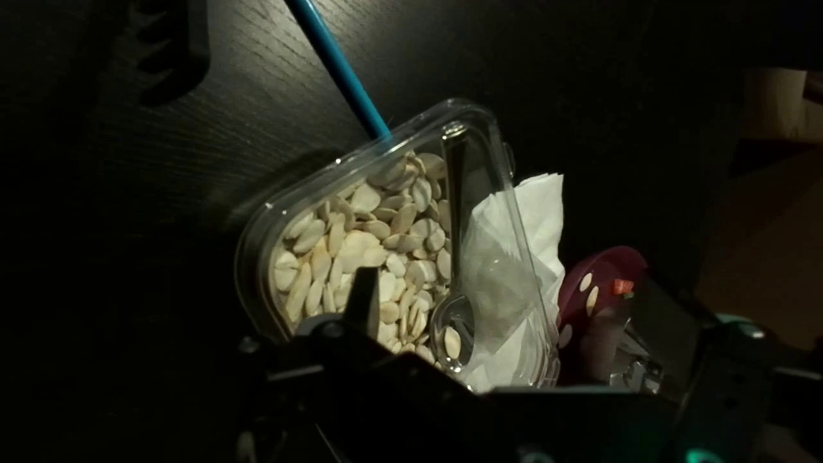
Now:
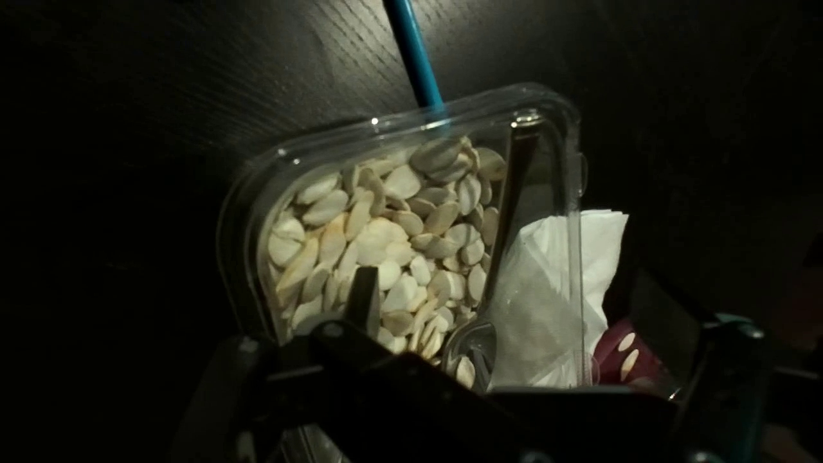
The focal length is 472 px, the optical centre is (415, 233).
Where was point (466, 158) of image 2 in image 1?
[413, 167]
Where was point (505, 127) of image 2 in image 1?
[438, 139]
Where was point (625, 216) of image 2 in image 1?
[560, 176]
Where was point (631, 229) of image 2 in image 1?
[568, 184]
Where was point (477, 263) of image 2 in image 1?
[441, 248]
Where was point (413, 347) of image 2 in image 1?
[403, 330]
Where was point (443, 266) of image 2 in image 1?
[414, 257]
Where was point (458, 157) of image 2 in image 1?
[406, 168]
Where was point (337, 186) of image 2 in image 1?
[314, 217]
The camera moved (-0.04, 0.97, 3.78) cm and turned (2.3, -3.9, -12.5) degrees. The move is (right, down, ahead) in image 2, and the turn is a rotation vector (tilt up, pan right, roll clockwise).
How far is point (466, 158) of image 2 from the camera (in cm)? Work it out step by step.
Same point in image 1: (413, 167)
Lens distortion: small
With the camera's turn undone = (413, 167) rotated by (-2.3, 3.9, 12.5) degrees = (457, 191)
Shift in y = 191 - 158 = 33 px
Pixels from centre = 191 - 233 = -42 px
Depth = (focal length * move down - pixels from centre * move ahead) / shift = (472 * 0.97 - (-42) * 3.78) / 33 = (457.84 - (-158.76)) / 33 = 616.6 / 33 = 18.7 cm
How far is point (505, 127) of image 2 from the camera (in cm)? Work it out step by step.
Same point in image 1: (438, 139)
Lens distortion: small
With the camera's turn undone = (438, 139) rotated by (-2.3, 3.9, 12.5) degrees = (488, 169)
Shift in y = 169 - 127 = 42 px
Pixels from centre = 169 - 233 = -64 px
Depth = (focal length * move down - pixels from centre * move ahead) / shift = (472 * 0.97 - (-64) * 3.78) / 42 = (457.84 - (-241.92)) / 42 = 699.76 / 42 = 16.7 cm
